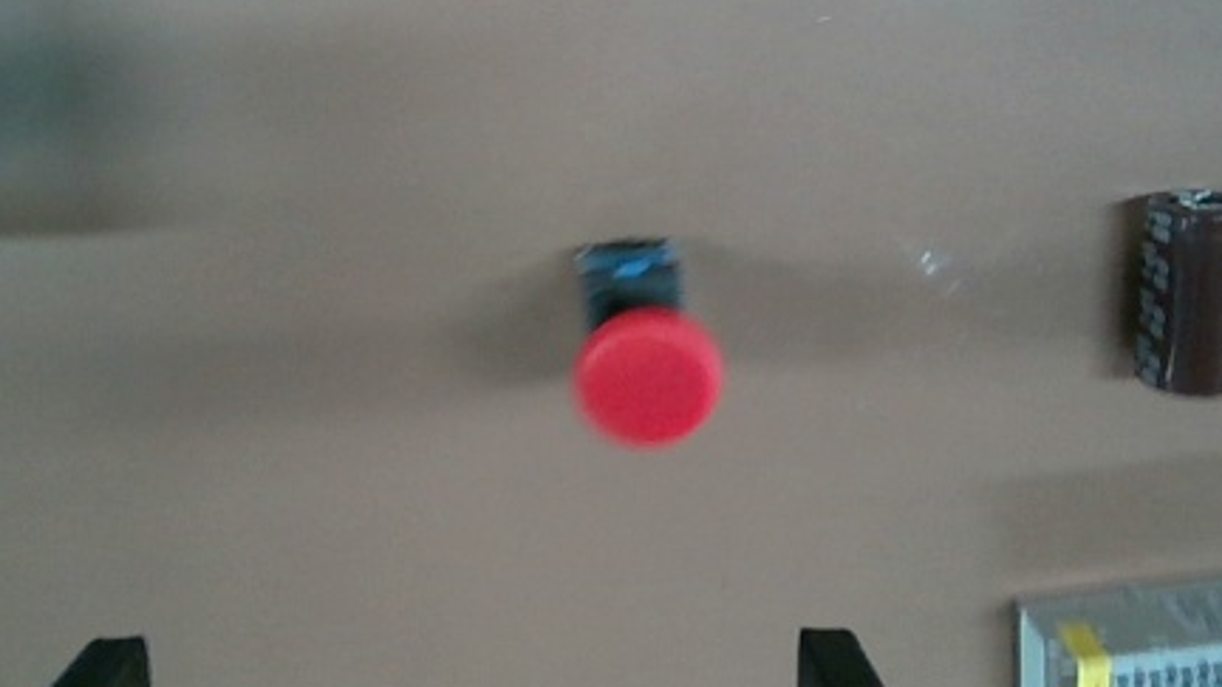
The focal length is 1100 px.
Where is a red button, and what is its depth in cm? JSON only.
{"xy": [649, 366], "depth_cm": 28.6}
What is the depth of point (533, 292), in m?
0.36
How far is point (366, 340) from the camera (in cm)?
36.3
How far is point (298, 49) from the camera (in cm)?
33.5
